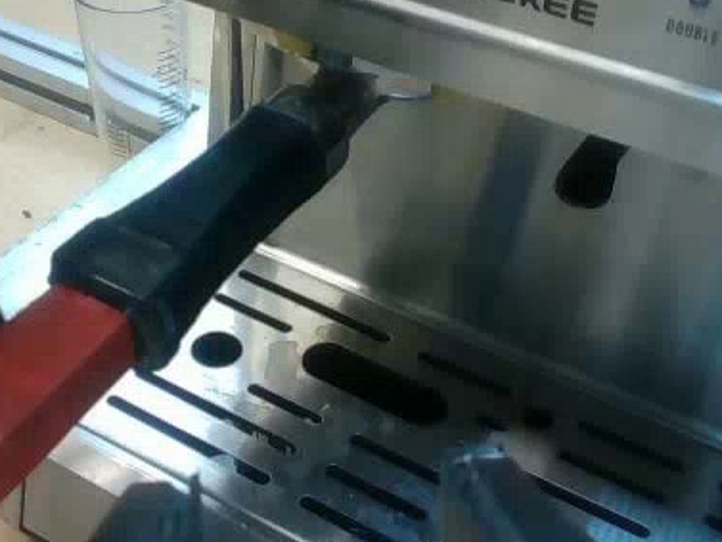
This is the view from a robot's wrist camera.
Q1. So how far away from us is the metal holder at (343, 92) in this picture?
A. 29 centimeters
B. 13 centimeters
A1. A. 29 centimeters

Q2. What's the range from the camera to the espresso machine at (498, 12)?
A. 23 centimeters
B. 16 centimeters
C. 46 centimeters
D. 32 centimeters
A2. A. 23 centimeters

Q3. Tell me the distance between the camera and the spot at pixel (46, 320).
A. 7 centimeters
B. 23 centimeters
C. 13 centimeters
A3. B. 23 centimeters

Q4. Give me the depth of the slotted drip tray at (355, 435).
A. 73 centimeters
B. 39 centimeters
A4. B. 39 centimeters

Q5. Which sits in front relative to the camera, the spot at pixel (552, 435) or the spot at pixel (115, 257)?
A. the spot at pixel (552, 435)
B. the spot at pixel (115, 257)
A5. B. the spot at pixel (115, 257)

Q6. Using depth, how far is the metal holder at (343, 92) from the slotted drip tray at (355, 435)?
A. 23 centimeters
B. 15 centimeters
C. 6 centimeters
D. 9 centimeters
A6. B. 15 centimeters

